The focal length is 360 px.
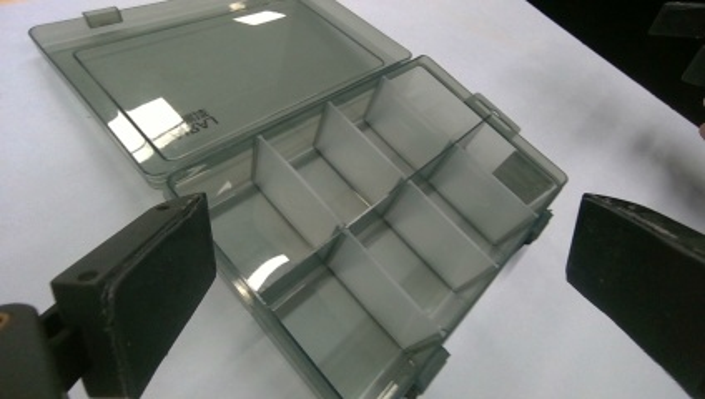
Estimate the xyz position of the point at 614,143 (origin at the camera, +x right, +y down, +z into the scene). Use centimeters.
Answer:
(25.4, -5.4, 34.7)

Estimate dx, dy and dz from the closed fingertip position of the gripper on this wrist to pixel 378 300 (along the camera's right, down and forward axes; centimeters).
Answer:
(0.3, 4.1, 6.2)

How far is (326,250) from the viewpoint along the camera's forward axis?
0.563 feet

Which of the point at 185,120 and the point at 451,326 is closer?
the point at 451,326

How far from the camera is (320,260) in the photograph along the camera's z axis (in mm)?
182

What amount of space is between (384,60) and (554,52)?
0.23 metres

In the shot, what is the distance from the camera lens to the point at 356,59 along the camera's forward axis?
0.30 metres

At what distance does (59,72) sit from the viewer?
207 mm

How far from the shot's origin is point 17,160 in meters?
0.18

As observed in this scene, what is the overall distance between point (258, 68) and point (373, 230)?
0.477 ft

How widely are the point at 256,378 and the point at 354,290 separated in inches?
2.42

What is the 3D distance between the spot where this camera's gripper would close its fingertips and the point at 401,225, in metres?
0.10

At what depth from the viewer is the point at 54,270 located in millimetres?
160

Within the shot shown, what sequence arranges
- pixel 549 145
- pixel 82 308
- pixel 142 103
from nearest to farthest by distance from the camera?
pixel 82 308 < pixel 142 103 < pixel 549 145

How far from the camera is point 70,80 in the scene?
0.20 metres

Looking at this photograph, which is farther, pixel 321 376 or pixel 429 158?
pixel 429 158

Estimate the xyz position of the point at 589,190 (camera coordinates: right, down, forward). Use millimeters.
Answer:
(198, -8, 300)

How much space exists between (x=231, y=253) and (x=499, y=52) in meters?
0.34

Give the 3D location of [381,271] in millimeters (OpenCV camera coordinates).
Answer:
(13, 32, 160)

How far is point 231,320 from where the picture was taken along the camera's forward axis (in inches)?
6.72

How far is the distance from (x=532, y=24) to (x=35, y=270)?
1.662ft

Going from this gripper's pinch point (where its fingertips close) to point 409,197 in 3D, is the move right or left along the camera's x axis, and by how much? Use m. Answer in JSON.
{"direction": "right", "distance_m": 0.021}

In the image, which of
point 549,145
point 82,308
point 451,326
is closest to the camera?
point 82,308

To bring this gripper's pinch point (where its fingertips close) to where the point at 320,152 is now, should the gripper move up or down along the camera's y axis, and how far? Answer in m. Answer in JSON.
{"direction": "up", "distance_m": 0.038}

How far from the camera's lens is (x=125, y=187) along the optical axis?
0.620 feet

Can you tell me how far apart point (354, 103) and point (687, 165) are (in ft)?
1.17

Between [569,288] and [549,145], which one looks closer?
[569,288]
